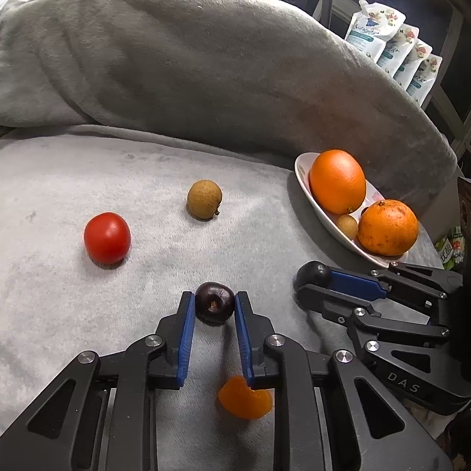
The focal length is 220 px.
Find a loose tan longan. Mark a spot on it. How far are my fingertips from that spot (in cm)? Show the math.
Where the fingertips would meet: at (214, 298), depth ≈ 13.1 cm
Loose tan longan: at (204, 199), depth ≈ 16.5 cm
Forward = object depth − fingertip depth = 16.5 − 13.1 = 3.4 cm
Right of the fingertips ≈ -0.8 cm
Down from the fingertips ≈ -6.6 cm
Total distance = √(forward² + right² + down²) = √(3.4² + (-0.8)² + (-6.6)²) = 7.5 cm
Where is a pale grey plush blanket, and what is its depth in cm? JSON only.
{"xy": [38, 326], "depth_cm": 9.3}
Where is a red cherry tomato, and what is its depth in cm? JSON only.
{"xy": [107, 237], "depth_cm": 12.2}
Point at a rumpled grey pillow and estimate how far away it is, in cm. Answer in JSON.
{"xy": [183, 73], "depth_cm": 17.1}
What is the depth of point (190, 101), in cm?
20.1
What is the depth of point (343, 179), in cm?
19.1
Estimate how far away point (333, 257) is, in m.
0.19
